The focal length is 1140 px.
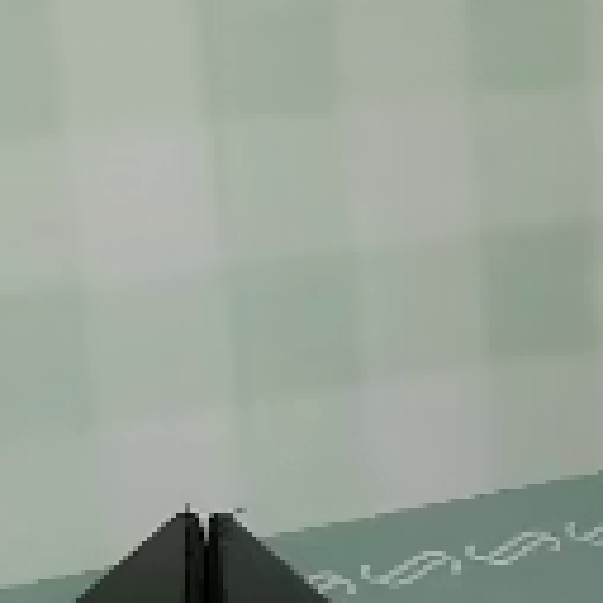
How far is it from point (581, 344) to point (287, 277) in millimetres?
98

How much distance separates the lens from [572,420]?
0.356 metres

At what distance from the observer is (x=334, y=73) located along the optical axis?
0.323 metres

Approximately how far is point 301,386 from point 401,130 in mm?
78

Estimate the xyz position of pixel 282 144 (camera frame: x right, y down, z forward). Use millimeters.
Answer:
(-5, -43, 318)

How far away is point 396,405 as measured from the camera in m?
0.335

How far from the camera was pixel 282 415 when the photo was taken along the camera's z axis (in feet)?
1.059

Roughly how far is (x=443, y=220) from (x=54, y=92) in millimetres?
117

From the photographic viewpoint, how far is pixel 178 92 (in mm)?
307

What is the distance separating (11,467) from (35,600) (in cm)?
3.8

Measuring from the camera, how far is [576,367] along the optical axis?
35.6 cm

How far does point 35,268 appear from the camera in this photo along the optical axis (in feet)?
0.971

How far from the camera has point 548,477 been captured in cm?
35.5

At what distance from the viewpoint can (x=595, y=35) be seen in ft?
1.151

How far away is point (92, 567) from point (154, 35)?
0.473ft

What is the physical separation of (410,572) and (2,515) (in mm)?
123

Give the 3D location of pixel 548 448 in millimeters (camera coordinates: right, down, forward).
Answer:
(76, 45, 354)

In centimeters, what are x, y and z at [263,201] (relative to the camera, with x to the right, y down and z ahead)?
(-1.1, -2.7, 31.7)
